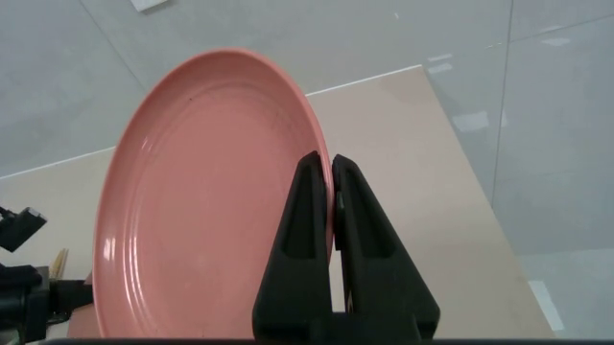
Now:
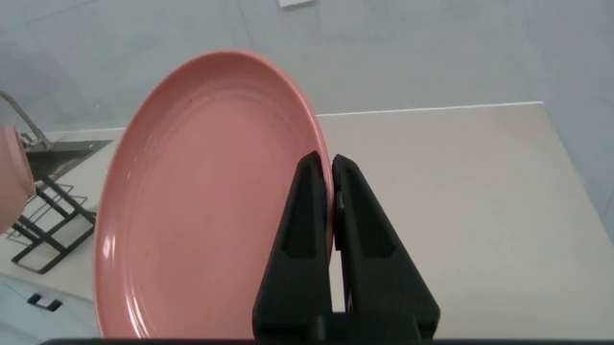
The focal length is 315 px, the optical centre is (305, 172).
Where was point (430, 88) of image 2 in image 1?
[318, 71]
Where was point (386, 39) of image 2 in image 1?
[259, 29]
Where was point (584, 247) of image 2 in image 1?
[466, 205]
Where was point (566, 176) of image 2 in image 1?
[447, 136]
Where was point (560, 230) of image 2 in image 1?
[445, 192]
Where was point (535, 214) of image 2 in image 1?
[423, 181]
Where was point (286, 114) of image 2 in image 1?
moved
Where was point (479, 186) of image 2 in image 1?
[371, 163]
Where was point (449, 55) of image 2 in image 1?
[325, 34]
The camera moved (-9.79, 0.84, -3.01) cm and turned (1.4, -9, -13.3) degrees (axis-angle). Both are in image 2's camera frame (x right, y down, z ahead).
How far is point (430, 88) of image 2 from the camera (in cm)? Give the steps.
Match in image 1: (318, 71)
Lens distortion: small
Corrected for the turn = (318, 71) rotated by (-1.4, 9, 13.3) degrees = (390, 89)
Parallax in x = 390 - 430 = -40 px
Pixels from centre = 390 - 305 = 85 px
Depth = (focal length * move right - pixels from centre * move ahead) / parallax = (315 * (-9.79) - 85 * (-3.01)) / (-40) = (-3083.85 - (-255.85)) / (-40) = -2828 / (-40) = 70.7 cm
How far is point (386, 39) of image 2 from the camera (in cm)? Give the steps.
Match in image 1: (259, 29)
Lens distortion: small
Corrected for the turn = (259, 29) rotated by (-1.4, 9, 13.3) degrees = (341, 37)
Parallax in x = 341 - 386 = -45 px
Pixels from centre = 341 - 305 = 36 px
Depth = (focal length * move right - pixels from centre * move ahead) / parallax = (315 * (-9.79) - 36 * (-3.01)) / (-45) = (-3083.85 - (-108.36)) / (-45) = -2975.49 / (-45) = 66.1 cm
